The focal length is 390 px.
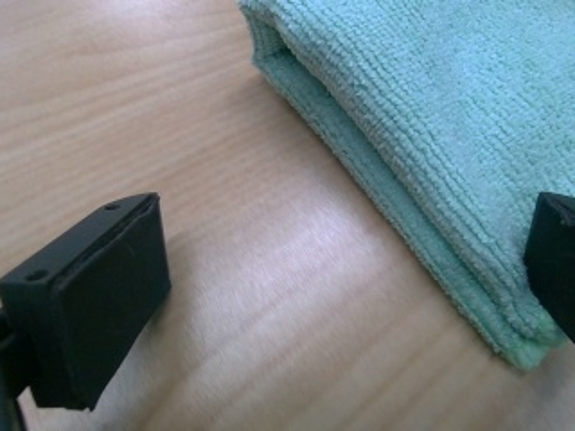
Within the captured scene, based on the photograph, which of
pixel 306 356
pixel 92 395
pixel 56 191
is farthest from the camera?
pixel 56 191

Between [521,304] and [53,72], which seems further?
[53,72]

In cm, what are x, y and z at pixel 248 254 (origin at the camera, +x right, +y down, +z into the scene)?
(-1.0, 1.0, 10.3)

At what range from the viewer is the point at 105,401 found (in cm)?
8.9

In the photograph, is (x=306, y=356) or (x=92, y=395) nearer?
(x=92, y=395)

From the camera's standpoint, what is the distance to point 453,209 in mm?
82

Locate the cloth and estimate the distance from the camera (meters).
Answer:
[495, 115], 0.089 meters

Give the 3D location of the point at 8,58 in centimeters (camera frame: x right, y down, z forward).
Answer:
(-9.0, -5.1, 13.3)

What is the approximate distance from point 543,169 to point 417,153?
3.2 cm

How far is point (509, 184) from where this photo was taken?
0.278ft

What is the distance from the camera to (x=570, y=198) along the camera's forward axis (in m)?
0.074

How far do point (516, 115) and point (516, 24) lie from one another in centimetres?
3.0

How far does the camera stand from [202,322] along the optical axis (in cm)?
9.6

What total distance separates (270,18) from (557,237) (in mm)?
80

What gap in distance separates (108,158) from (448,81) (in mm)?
94

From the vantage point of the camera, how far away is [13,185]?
113 millimetres

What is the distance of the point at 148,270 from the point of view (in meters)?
0.082

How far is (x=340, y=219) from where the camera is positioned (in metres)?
0.106
